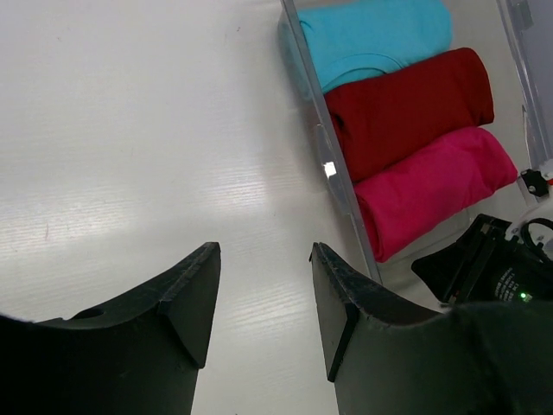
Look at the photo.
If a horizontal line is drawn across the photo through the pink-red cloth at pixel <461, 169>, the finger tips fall below it.
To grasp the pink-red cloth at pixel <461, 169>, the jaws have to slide right.
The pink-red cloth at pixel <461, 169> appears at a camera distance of 41.8 centimeters.
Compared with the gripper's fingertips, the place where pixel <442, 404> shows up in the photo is lower.
